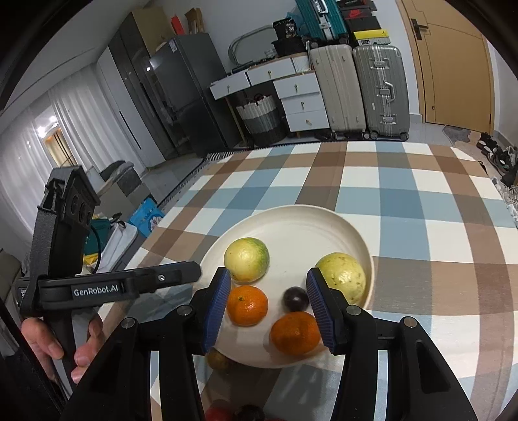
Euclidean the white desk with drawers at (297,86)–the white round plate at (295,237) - 1629 mm
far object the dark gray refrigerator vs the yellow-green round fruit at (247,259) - the dark gray refrigerator
